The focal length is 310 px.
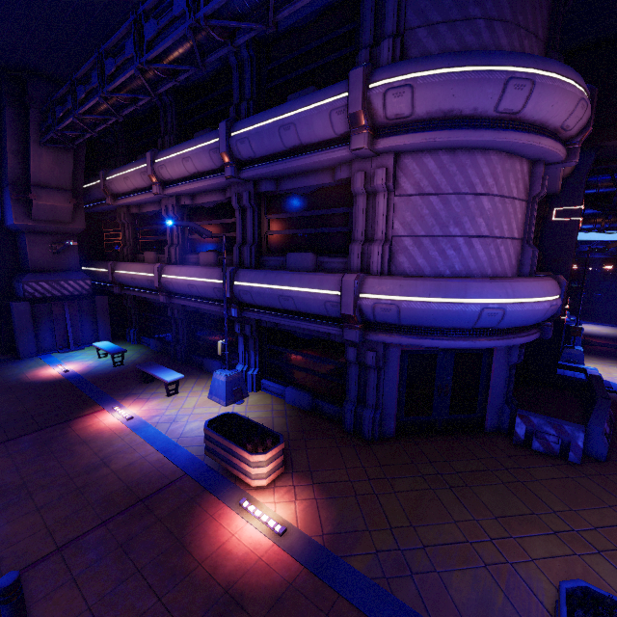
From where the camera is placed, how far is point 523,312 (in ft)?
23.6

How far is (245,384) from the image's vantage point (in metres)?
11.3

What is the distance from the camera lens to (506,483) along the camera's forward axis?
7199 mm

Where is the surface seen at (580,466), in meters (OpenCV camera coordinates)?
(6.93, 4.01, 7.85)

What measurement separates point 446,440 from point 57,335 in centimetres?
1870

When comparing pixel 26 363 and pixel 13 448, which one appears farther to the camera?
pixel 26 363

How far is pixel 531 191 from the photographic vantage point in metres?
8.20

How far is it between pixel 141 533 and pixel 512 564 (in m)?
6.64

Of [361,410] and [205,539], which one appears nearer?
[205,539]

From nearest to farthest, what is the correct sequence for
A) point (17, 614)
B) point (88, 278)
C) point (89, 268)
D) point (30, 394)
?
point (17, 614) < point (30, 394) < point (88, 278) < point (89, 268)

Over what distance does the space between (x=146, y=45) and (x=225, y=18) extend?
269 cm

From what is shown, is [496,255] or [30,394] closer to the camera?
[496,255]

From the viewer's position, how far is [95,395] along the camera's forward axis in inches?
444

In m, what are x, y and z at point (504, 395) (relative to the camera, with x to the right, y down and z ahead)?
(5.83, 2.59, 9.17)

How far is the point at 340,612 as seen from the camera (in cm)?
454

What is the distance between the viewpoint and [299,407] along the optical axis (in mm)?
10617

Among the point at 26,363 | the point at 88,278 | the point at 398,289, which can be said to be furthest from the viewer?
the point at 88,278

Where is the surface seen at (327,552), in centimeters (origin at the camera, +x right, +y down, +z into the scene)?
(33, 430, 542)

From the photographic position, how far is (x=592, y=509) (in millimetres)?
6484

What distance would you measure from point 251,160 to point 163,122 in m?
6.65

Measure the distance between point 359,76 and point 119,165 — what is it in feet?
48.1

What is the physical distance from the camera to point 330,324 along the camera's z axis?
8766mm

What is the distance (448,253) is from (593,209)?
37.9 feet
